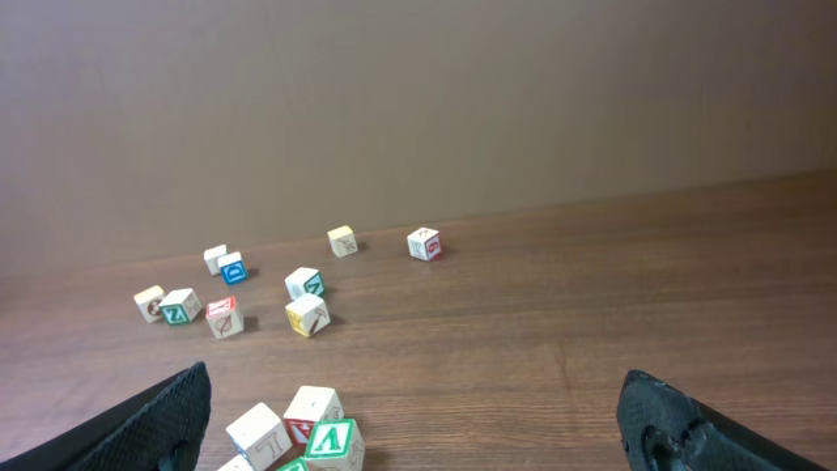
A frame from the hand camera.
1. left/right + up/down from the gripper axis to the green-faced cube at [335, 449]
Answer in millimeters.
In the gripper's own frame, pointing the fingers straight at the green-faced cube at [335, 449] calls for a shift of 51 millimeters to the left and 167 millimeters down.
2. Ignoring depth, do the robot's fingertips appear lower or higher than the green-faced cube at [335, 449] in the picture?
In the picture, the robot's fingertips appear higher than the green-faced cube at [335, 449].
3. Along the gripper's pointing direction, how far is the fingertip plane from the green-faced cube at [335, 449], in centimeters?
The along-axis distance from the fingertips to the green-faced cube at [335, 449] works out to 11.7 centimeters.
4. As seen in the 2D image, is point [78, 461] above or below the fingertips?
In the 2D image, point [78, 461] is below the fingertips.
